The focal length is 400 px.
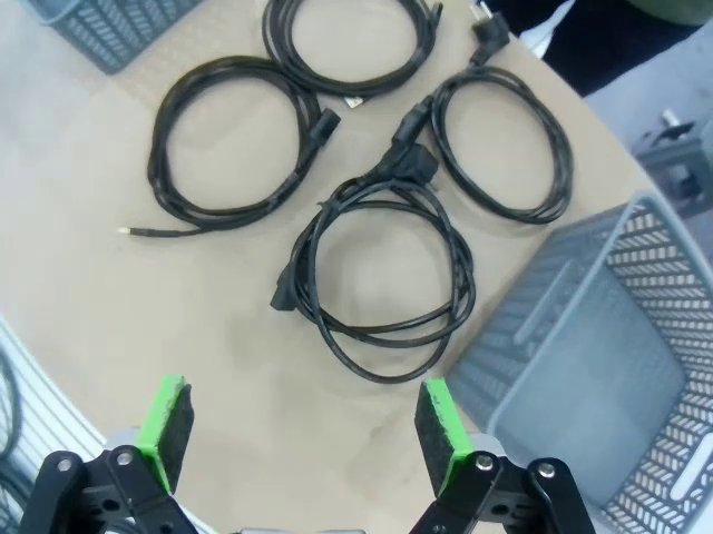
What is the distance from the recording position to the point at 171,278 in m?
0.333

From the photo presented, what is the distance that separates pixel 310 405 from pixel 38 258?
1.021ft

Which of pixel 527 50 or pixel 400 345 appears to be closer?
pixel 400 345

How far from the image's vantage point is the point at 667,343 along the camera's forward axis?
0.370 m

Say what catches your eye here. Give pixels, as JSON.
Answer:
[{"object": "untouched cables", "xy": [414, 161]}]

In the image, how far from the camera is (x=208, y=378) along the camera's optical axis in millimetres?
334

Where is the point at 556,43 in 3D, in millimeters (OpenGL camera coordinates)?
(400, 469, -652)

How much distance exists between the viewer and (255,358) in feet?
1.109

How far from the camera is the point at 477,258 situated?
0.357 meters

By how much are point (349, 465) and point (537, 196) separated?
0.310m

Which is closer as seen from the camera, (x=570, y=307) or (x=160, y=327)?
(x=570, y=307)

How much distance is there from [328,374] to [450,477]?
0.836 feet

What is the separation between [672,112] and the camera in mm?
1303

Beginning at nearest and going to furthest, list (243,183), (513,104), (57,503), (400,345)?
(57,503) < (400,345) < (243,183) < (513,104)

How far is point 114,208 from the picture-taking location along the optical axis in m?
0.330

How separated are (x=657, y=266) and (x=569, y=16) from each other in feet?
1.823

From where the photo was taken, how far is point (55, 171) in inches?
12.77

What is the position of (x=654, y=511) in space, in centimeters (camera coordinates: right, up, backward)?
(31.9, -25.2, -29.6)
